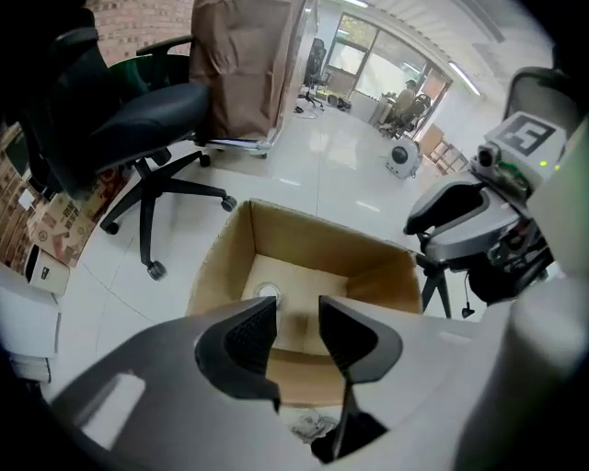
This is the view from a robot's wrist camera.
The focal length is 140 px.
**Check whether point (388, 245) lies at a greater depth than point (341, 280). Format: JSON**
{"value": false}

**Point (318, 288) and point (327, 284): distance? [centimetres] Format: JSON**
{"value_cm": 3.2}

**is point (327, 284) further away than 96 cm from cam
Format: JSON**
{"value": false}

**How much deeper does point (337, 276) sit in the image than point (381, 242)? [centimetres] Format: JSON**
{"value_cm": 18.2}

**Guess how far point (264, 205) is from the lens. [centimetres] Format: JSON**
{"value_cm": 26.6}

